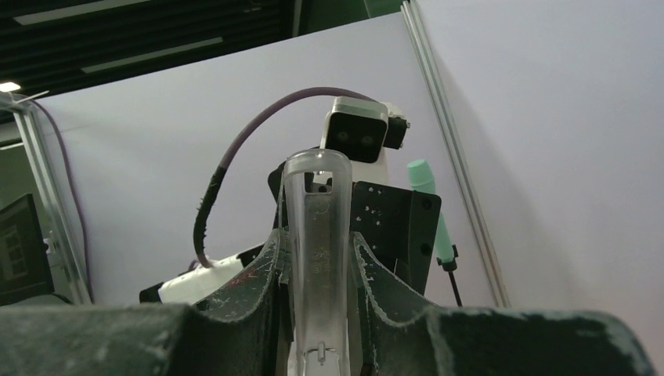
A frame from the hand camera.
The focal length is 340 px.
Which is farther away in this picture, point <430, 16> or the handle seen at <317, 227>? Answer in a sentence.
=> Of point <430, 16> and the handle seen at <317, 227>, the more remote from the camera is point <430, 16>.
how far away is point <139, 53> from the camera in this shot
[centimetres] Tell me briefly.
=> The camera is separated from point <139, 53> by 293.9 cm.
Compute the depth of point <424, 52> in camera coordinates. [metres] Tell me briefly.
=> Point <424, 52> appears at a camera distance of 0.922 m.
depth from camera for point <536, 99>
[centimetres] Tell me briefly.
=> Along the camera's viewing axis, point <536, 99> is 65.6 cm out.
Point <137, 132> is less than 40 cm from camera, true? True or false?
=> false
